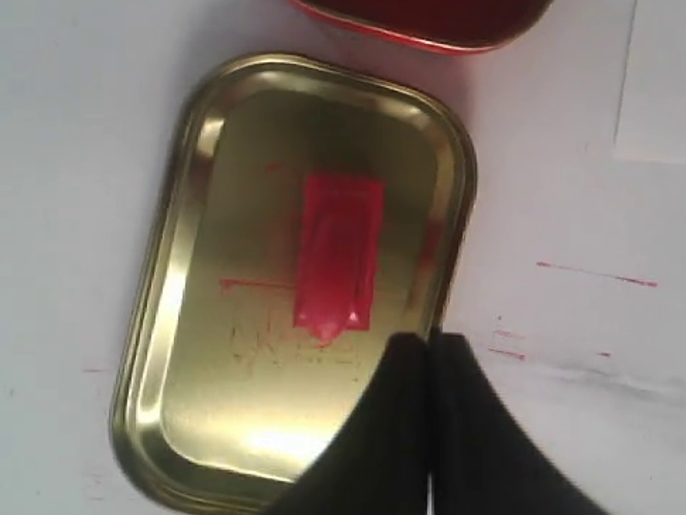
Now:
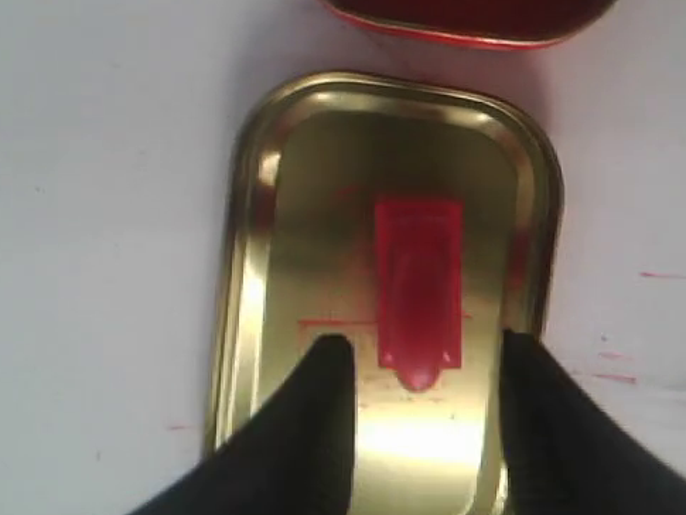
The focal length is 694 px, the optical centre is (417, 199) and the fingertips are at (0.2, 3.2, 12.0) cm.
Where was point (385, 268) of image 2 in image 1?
[307, 234]
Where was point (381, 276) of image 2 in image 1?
[303, 242]
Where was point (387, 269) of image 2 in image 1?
[309, 235]
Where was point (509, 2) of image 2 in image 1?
[447, 10]
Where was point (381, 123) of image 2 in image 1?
[319, 106]
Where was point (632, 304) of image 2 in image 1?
[528, 289]
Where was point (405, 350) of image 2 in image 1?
[317, 309]
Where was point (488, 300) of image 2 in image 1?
[400, 277]
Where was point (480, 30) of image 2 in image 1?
[420, 32]
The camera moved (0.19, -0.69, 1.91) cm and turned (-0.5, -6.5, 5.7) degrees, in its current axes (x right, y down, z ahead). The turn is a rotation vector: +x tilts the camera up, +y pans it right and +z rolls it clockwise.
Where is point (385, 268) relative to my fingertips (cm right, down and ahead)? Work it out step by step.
Match in image 1: (307, 234)
Lens distortion: small
Without the rotation = (307, 234) rotated by (0.5, 6.5, -5.7) degrees = (390, 234)
Parallax in y = 234 − 268 = -34 px
Pixels from centre = 234 − 199 = 35 px
Depth = (focal length × move down − pixels from centre × move ahead) / parallax = (694 × (-0.69) − 35 × 1.91) / (-34) = (-478.86 − 66.85) / (-34) = -545.71 / (-34) = 16.1 cm
Right of the camera = (x − centre x) × depth / focal length = (385 − 417) × 16.1 / 694 = -0.7 cm
Down from the camera = (y − centre y) × depth / focal length = (268 − 199) × 16.1 / 694 = 1.6 cm
Offset = (right, down, depth) − fingertips = (-0.7, 1.6, 16.1) − (0.2, 3.2, 12.0) = (-0.9, -1.6, 4.1) cm
Is that point where the fingertips would close? no
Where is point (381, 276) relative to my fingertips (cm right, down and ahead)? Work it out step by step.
Match in image 1: (303, 242)
Lens distortion: small
Without the rotation = (303, 242) rotated by (0.5, 6.5, -5.7) degrees = (387, 243)
Parallax in y = 243 − 276 = -33 px
Pixels from centre = 243 − 199 = 44 px
Depth = (focal length × move down − pixels from centre × move ahead) / parallax = (694 × (-0.69) − 44 × 1.91) / (-33) = (-478.86 − 84.04) / (-33) = -562.9 / (-33) = 17.1 cm
Right of the camera = (x − centre x) × depth / focal length = (381 − 417) × 17.1 / 694 = -0.9 cm
Down from the camera = (y − centre y) × depth / focal length = (276 − 199) × 17.1 / 694 = 1.9 cm
Offset = (right, down, depth) − fingertips = (-0.9, 1.9, 17.1) − (0.2, 3.2, 12.0) = (-1.1, -1.3, 5.1) cm
Is that point where the fingertips would close? no
